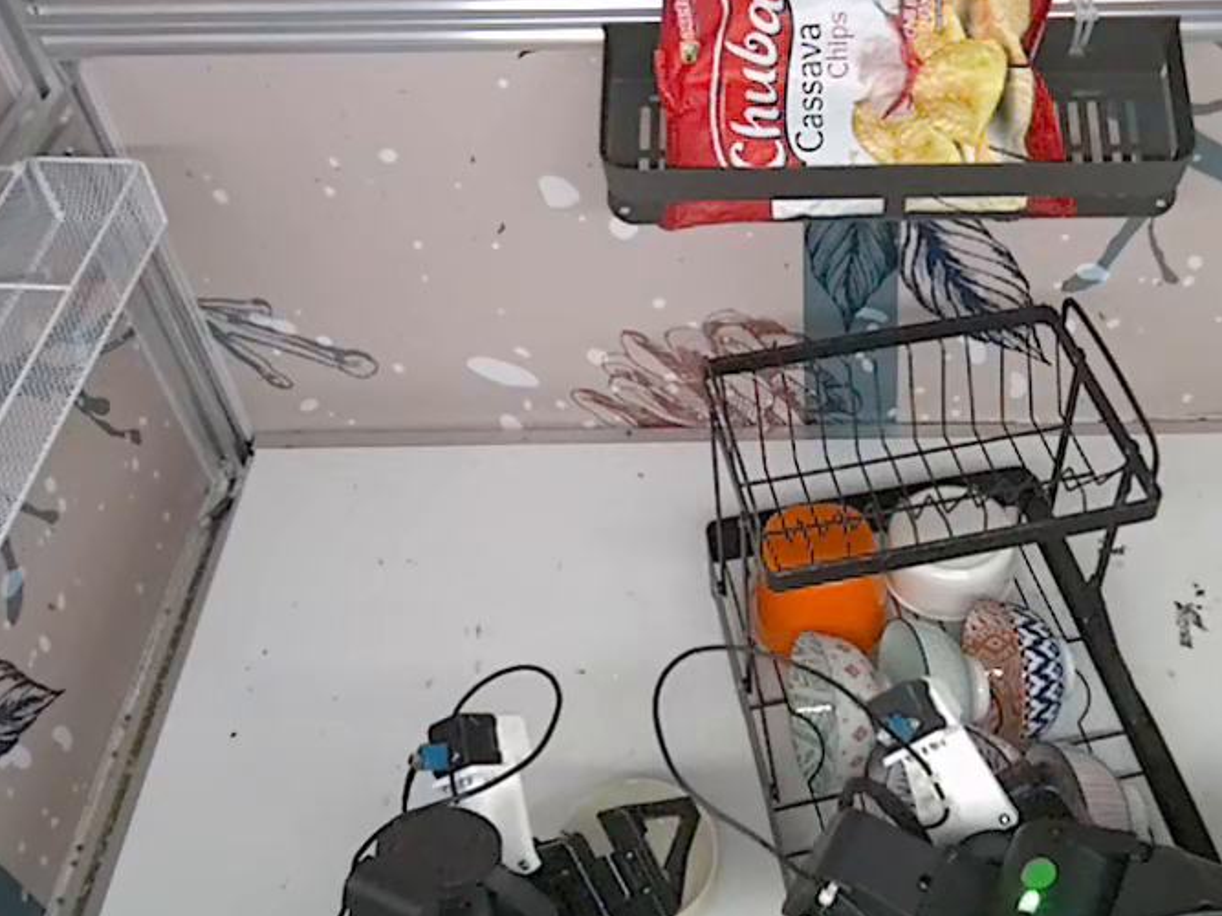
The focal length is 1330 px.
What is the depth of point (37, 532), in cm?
100.0
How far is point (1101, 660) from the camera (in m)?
1.03
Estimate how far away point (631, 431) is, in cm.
126.3
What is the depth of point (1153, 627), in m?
1.10
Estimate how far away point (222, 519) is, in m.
1.23
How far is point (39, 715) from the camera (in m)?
0.99
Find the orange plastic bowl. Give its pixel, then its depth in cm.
(819, 568), 81.7 cm
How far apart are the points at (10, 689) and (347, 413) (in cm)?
40.4
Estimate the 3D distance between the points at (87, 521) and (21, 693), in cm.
13.9
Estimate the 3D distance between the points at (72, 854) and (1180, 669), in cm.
87.9
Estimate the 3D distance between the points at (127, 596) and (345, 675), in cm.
23.5
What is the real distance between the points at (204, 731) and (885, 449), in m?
0.57
